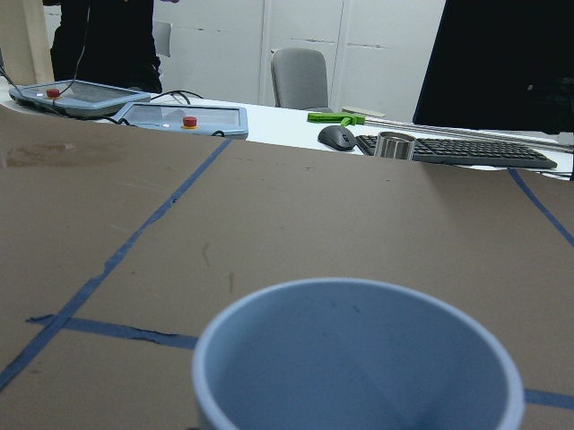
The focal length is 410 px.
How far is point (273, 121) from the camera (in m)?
1.112
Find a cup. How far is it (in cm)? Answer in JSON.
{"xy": [324, 353], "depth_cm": 15.1}
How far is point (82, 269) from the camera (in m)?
0.302
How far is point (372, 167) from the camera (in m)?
0.554
